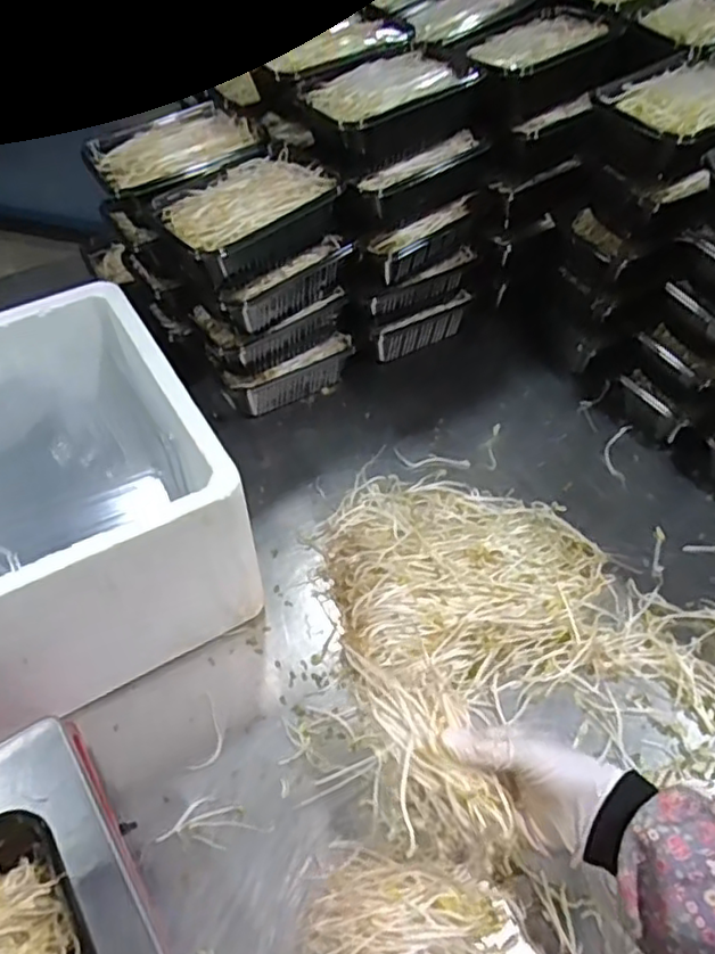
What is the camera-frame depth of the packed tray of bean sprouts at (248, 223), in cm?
74.4
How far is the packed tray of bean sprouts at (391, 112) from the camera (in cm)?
76.7
